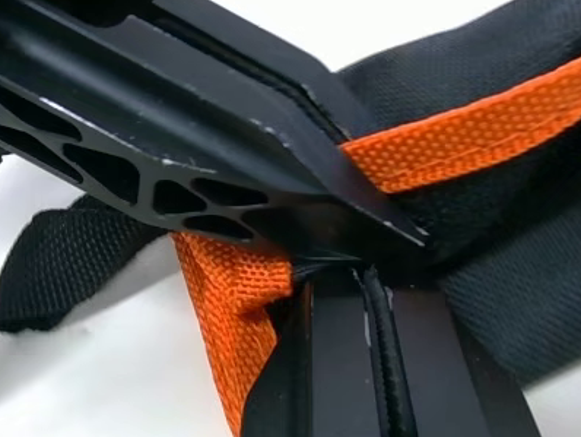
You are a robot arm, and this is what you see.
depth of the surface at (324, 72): 9.4 cm
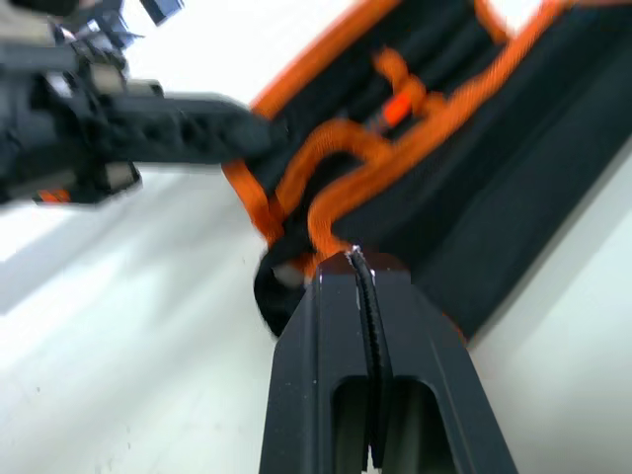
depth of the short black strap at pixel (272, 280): 14.2 cm
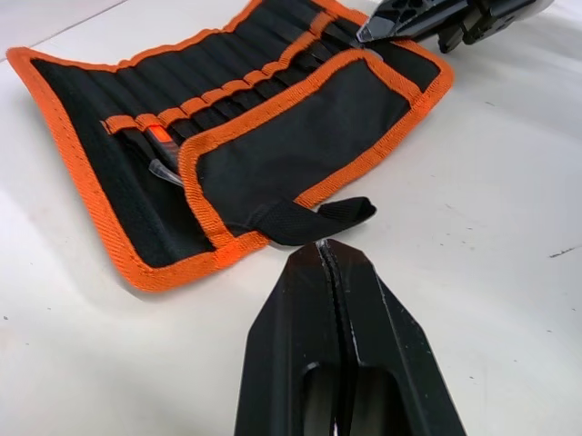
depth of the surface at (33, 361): 12.6 cm
